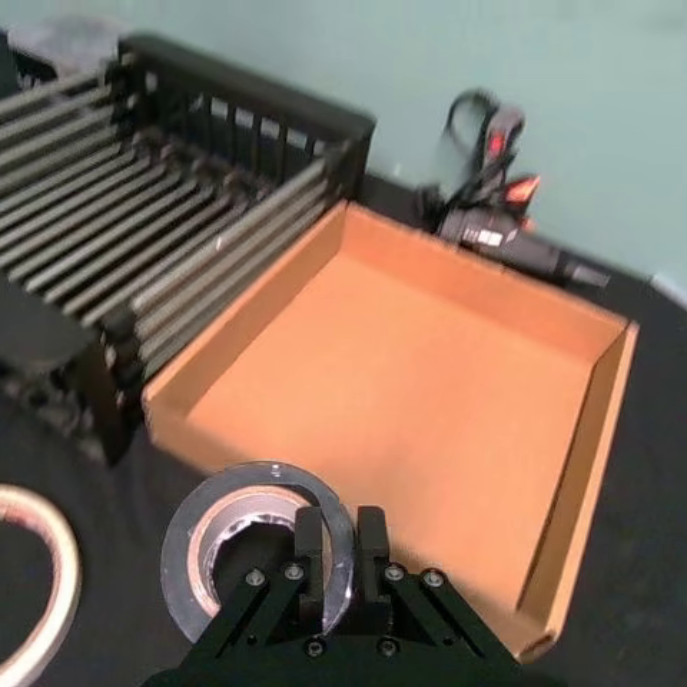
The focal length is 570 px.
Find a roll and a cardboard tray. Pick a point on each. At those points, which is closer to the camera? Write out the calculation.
Roll: at (234, 520), depth ≈ 18.5 cm
Cardboard tray: at (417, 372), depth ≈ 33.9 cm
Depths: 18.5 < 33.9
Answer: roll
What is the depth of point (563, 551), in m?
0.238
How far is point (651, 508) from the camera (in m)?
0.294
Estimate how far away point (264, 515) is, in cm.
18.8
